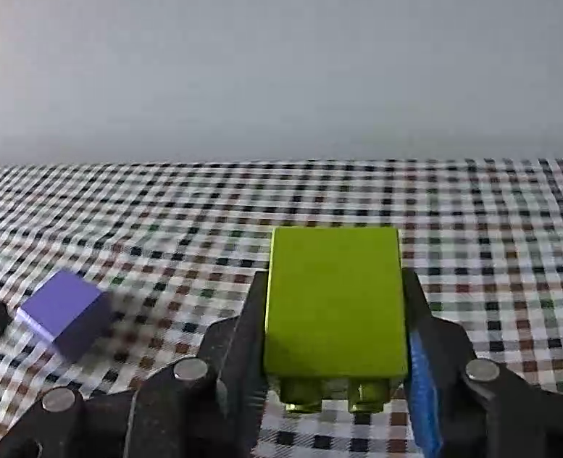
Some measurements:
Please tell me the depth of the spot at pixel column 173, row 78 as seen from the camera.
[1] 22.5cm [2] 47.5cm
2
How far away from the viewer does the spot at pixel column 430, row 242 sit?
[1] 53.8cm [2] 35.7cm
2
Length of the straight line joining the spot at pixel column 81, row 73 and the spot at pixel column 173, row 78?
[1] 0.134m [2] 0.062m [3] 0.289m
1
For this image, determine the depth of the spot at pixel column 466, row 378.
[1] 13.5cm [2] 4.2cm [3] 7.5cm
3
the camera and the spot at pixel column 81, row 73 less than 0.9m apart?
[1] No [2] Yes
2
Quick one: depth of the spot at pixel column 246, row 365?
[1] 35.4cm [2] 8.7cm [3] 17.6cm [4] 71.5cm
2
